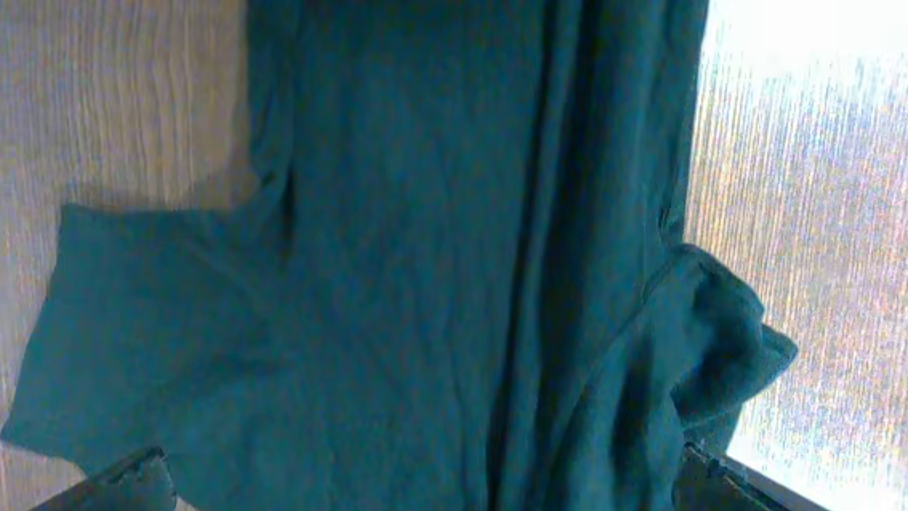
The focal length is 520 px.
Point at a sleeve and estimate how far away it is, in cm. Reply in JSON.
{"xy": [122, 353], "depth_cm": 25.4}
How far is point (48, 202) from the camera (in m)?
0.245
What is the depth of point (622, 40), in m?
0.216
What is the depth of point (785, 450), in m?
0.250
